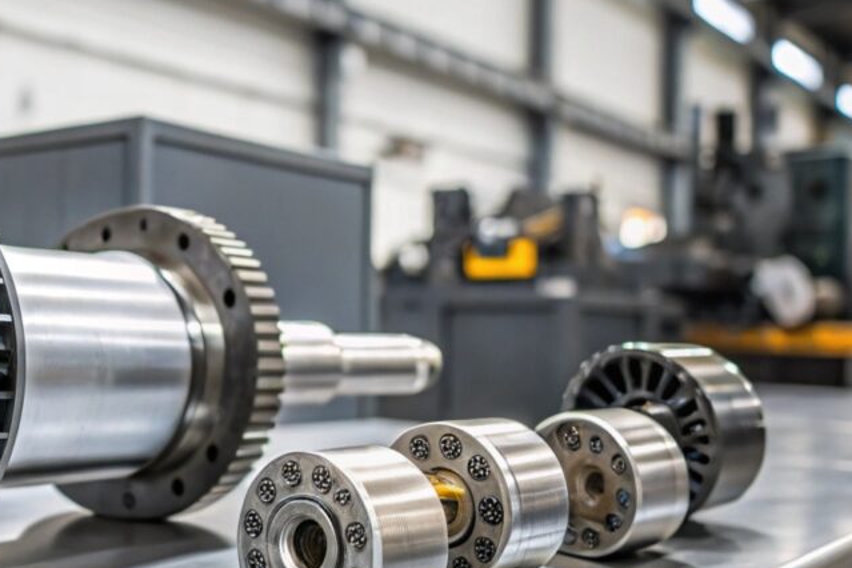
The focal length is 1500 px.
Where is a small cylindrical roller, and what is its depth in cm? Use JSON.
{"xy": [342, 542], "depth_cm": 90.0}
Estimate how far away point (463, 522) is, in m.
1.024
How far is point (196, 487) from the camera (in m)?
1.242
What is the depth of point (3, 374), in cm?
101.1
